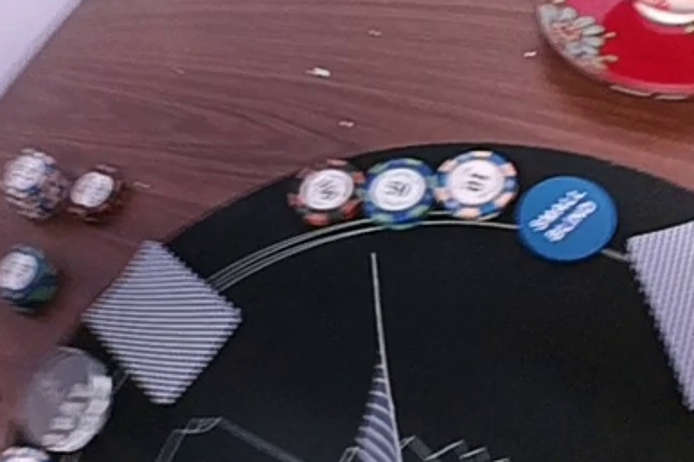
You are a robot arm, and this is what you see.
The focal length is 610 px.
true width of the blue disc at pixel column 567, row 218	50 mm
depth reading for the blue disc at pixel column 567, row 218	293 mm
